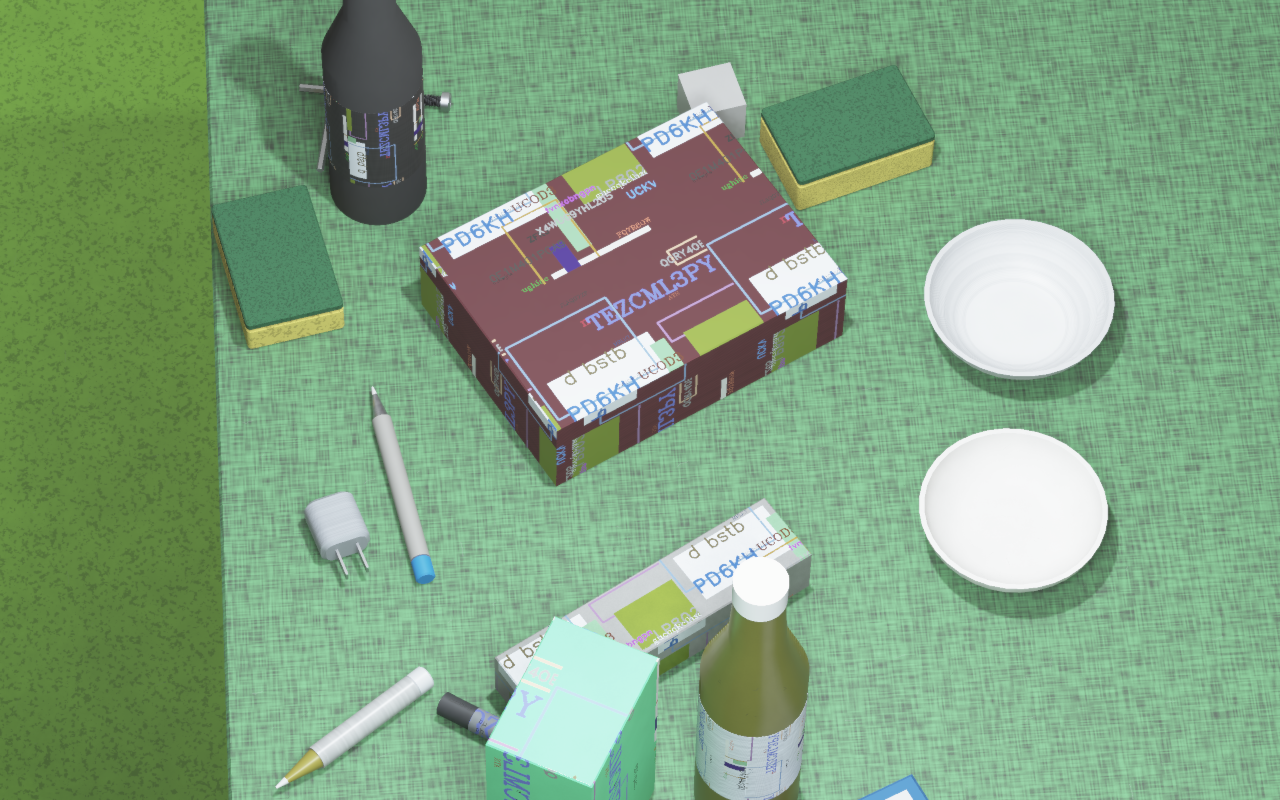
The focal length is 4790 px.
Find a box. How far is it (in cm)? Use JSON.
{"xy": [578, 722], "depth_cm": 258.4}
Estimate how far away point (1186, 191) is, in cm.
296.8
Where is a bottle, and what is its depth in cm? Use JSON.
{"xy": [752, 695], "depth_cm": 259.3}
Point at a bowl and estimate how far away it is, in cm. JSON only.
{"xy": [1019, 299], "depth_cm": 291.7}
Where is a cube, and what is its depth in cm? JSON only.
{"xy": [715, 93], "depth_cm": 296.2}
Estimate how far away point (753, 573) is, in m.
2.54
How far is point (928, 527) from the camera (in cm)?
280.5
